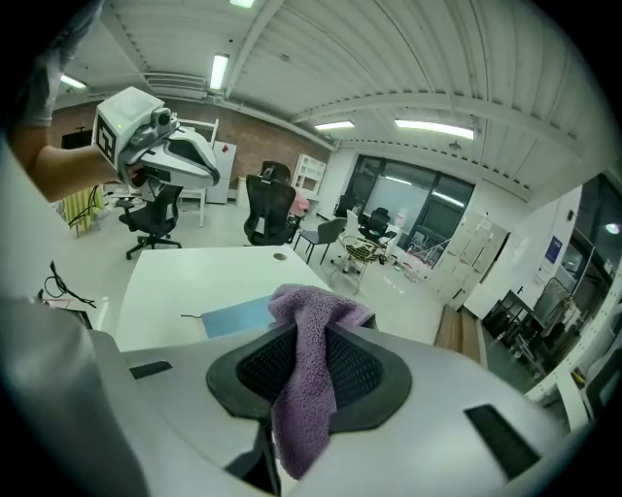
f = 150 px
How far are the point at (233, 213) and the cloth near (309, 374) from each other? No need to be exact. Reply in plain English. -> Going straight from the point at (233, 213) to the cloth near (309, 374) covers 3567 mm.
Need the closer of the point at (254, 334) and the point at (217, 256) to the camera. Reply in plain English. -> In the depth comparison of the point at (254, 334) and the point at (217, 256), the closer one is the point at (254, 334).
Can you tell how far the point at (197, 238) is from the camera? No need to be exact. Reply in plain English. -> The scene depth at the point at (197, 238) is 1781 mm.
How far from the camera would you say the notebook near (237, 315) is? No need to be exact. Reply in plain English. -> Measured from the camera, the notebook near (237, 315) is 298 mm away.
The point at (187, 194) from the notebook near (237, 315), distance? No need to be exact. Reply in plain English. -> The 3D distance between the point at (187, 194) and the notebook near (237, 315) comes to 3965 mm.
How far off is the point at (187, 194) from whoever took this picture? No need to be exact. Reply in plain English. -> Seen from the camera, the point at (187, 194) lies at a depth of 2723 mm.
